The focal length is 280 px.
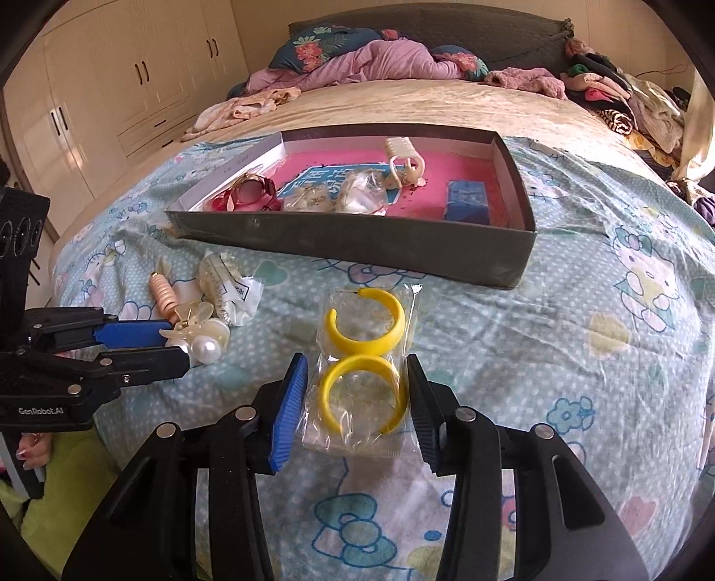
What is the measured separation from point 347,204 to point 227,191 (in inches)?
5.55

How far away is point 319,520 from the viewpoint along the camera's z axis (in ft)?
0.284

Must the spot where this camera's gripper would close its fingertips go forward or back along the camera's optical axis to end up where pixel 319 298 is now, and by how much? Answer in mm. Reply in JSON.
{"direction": "forward", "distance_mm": 36}

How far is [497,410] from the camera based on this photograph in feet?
0.348

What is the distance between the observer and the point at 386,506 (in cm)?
8.9

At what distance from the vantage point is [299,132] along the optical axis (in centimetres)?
33.9

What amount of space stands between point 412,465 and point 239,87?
168.9 cm

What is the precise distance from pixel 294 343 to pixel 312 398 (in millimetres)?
46

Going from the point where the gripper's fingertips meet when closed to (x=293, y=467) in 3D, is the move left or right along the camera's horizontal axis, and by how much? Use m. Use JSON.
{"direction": "left", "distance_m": 0.029}

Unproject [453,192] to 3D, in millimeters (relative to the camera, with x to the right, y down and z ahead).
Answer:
(69, -71, 174)

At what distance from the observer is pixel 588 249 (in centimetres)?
15.1

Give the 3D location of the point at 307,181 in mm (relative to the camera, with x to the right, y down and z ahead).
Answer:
(-50, -117, 269)

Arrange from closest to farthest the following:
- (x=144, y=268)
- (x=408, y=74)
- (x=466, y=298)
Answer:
(x=466, y=298)
(x=144, y=268)
(x=408, y=74)

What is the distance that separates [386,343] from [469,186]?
13.8cm

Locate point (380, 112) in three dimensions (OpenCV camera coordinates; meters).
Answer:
(0.055, -0.388, 0.495)

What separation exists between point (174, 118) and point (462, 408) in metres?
2.656

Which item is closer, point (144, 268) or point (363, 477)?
point (363, 477)

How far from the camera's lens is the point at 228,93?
113.6 centimetres

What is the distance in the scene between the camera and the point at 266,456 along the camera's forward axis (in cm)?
6.3

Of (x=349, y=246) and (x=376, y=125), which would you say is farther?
(x=376, y=125)

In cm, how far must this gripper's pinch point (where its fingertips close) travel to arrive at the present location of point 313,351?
2.8

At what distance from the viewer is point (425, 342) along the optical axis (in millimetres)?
140

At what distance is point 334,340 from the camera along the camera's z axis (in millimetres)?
117

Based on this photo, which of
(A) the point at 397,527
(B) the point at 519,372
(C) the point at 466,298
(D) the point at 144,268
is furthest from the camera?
(D) the point at 144,268

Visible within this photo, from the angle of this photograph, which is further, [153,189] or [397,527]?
[153,189]

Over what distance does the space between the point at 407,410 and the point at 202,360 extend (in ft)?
0.391

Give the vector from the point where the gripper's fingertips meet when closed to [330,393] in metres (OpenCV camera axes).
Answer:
(-0.011, 0.006, -0.020)
